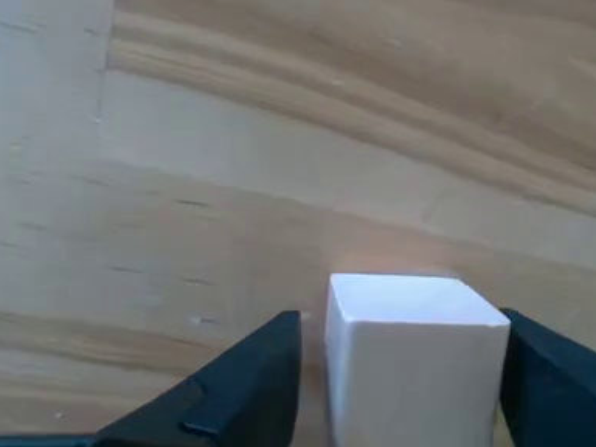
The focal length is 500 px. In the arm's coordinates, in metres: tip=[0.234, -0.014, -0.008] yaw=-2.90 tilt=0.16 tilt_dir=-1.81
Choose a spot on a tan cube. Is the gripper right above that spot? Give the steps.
Tan cube: at (415, 390)
Going straight down, the gripper lands at: (403, 328)
Offset right in the image ≈ -0.002 m
Offset up in the image ≈ -0.001 m
Image right, in the arm's axes = (cos(yaw), sin(yaw)) = (cos(-2.90), sin(-2.90)) = (-0.971, -0.239)
Image up, in the arm's axes = (-sin(yaw), cos(yaw)) = (0.239, -0.971)
Move = offset right × image right + offset up × image up = -0.002 × (-0.971, -0.239) + (-0.001) × (0.239, -0.971) = (0.002, 0.001) m
Goal = tip + move = (0.234, -0.014) + (0.002, 0.001) = (0.236, -0.013) m
Distance to move = √(0.002² + 0.001²) = 0.002 m
Lined up (within 0.02 m)? 0.002 < 0.02, so yes
